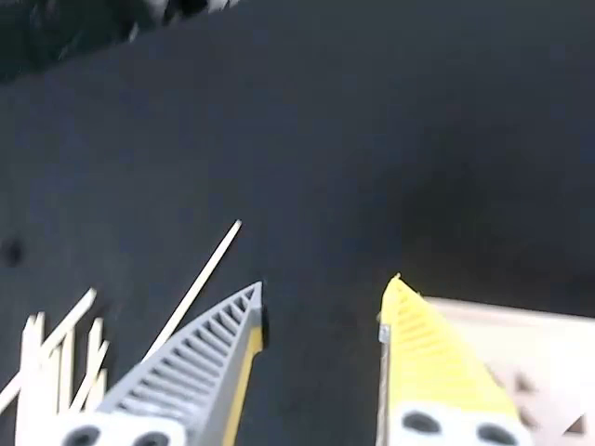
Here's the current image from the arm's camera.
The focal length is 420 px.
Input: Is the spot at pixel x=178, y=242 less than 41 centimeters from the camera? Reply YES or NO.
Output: YES
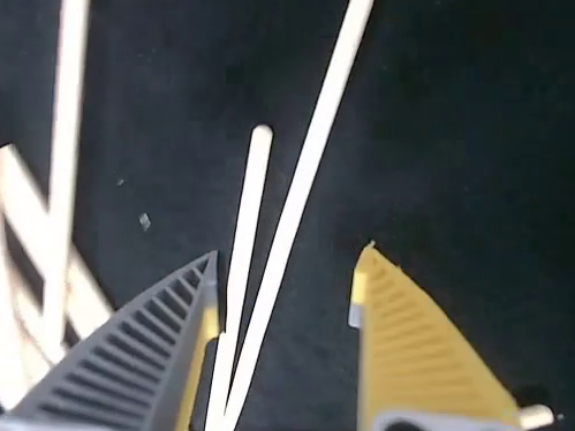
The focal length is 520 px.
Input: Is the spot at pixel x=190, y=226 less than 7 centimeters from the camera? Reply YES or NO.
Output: NO
